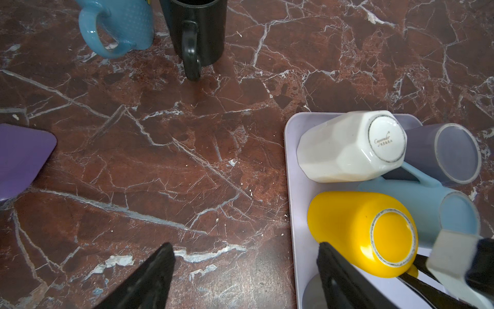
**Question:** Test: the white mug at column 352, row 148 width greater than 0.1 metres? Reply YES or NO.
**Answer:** NO

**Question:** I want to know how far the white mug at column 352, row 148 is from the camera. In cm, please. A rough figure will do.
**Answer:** roughly 18 centimetres

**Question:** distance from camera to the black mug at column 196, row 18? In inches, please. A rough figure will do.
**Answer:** roughly 7 inches

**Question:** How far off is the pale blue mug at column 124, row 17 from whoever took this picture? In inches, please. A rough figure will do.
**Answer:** roughly 8 inches

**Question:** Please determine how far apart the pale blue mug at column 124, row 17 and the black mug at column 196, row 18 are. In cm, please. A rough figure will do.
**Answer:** roughly 8 centimetres

